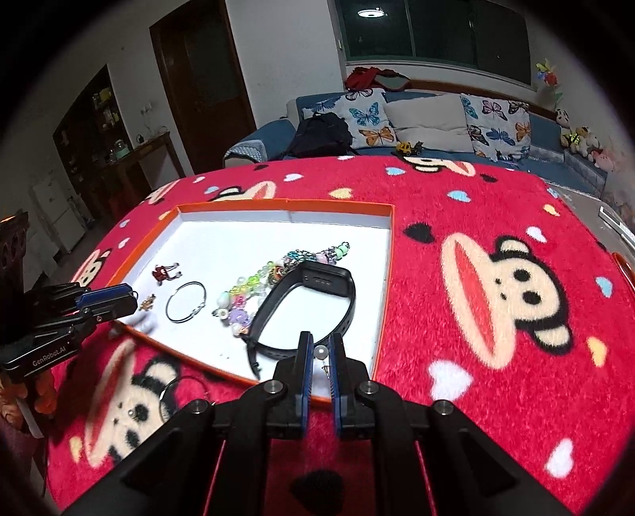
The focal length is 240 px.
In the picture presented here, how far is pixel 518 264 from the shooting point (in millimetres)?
178

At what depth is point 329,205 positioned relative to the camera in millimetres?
248

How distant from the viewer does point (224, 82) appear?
5.250 feet

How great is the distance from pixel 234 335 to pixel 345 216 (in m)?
0.160

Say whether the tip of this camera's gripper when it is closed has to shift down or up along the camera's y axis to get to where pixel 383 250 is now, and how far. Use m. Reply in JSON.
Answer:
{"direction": "up", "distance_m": 0.059}

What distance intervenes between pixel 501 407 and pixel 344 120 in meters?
1.654

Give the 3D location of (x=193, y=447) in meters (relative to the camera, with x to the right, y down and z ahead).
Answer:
(-0.034, 0.047, 0.048)

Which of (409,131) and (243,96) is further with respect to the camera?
(243,96)

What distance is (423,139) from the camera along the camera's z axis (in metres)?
1.268

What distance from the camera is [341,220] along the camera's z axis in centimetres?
25.4

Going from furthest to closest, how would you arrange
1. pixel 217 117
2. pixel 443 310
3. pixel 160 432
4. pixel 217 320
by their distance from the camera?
pixel 217 117
pixel 217 320
pixel 443 310
pixel 160 432

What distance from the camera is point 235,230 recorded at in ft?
0.928

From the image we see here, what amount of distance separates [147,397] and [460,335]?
252mm

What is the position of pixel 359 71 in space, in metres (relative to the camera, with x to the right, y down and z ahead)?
(0.312, -1.551, 1.361)

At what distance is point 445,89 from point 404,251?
2143 millimetres

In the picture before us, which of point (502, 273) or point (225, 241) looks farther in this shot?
point (225, 241)

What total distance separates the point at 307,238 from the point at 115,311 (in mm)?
197

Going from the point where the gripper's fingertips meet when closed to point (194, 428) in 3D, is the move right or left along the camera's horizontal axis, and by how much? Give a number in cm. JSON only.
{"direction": "left", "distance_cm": 3.7}

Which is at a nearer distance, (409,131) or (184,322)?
(184,322)

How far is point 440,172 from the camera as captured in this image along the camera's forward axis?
1.060ft

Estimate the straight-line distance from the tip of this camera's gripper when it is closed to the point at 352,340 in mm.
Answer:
45

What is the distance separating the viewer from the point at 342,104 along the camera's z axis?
1.340 metres

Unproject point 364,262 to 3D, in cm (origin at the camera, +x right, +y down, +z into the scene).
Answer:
(4.1, -1.1, 21.7)

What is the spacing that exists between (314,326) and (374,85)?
1.862m

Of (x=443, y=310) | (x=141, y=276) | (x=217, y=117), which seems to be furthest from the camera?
(x=217, y=117)

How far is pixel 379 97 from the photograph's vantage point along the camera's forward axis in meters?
1.285

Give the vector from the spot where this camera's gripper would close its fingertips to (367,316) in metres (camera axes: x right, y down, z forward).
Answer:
(0.036, -0.006, 0.050)
